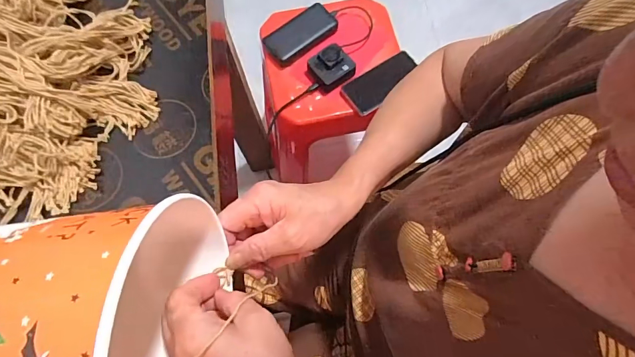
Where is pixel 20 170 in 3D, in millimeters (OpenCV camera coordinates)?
(-267, -7, 338)

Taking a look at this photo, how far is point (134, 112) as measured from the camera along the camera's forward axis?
14.45 inches

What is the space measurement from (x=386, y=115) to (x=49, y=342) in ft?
1.07

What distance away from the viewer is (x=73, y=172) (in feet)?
1.12

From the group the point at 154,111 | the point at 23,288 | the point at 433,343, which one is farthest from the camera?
the point at 154,111

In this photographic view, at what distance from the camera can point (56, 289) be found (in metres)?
0.18

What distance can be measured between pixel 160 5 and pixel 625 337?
0.48m

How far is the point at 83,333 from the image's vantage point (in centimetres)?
16.6

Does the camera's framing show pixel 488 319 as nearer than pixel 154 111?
Yes

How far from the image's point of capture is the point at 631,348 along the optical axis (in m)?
0.17

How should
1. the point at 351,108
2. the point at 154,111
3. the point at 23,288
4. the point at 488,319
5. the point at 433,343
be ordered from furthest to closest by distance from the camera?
the point at 351,108 → the point at 154,111 → the point at 433,343 → the point at 488,319 → the point at 23,288

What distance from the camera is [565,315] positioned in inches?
7.73

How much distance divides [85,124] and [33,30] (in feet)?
0.35

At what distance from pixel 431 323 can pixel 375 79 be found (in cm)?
58.0

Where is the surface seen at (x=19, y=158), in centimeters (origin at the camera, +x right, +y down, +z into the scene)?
(-26.7, -1.8, 33.7)

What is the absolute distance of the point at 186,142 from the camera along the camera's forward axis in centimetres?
36.4

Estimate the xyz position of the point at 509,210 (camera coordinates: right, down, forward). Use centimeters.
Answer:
(12.5, 2.1, 24.5)

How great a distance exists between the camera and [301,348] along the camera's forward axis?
21.54 inches

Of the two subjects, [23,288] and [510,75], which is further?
[510,75]

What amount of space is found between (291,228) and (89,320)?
15.9 cm

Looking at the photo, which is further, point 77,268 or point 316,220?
point 316,220

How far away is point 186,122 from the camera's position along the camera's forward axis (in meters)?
0.37

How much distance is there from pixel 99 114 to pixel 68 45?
0.07 metres
